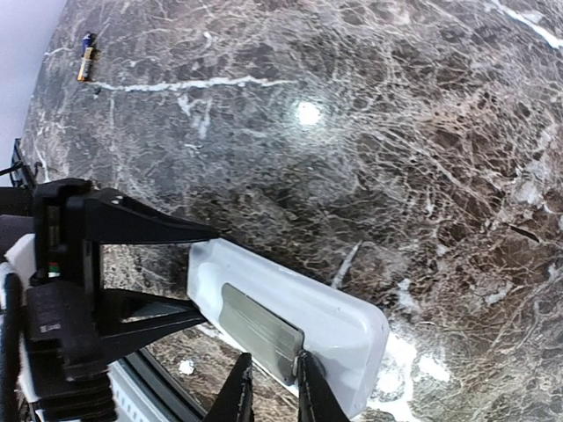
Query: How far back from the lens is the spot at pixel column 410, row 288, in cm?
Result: 13.4 centimeters
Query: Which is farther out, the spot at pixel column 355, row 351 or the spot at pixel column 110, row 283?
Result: The spot at pixel column 110, row 283
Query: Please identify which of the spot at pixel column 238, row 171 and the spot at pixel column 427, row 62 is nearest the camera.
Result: The spot at pixel column 427, row 62
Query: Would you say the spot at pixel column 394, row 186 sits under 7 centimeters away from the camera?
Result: No
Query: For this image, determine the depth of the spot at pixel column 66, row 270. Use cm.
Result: 12.1 centimeters
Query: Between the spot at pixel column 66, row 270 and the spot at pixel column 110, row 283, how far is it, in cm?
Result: 15.4 centimeters
